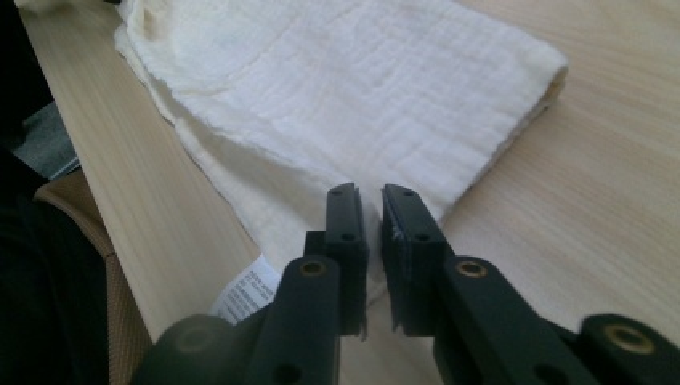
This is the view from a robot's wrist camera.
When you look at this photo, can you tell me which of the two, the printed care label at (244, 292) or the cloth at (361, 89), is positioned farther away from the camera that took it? The more distant is the cloth.
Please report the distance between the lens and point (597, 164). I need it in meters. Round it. 0.13 m.
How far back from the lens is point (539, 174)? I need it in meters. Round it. Somewhere near 0.13 m.
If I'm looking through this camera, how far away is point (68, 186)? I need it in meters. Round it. 0.32 m or so.
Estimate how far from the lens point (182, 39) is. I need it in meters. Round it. I'd say 0.23 m.
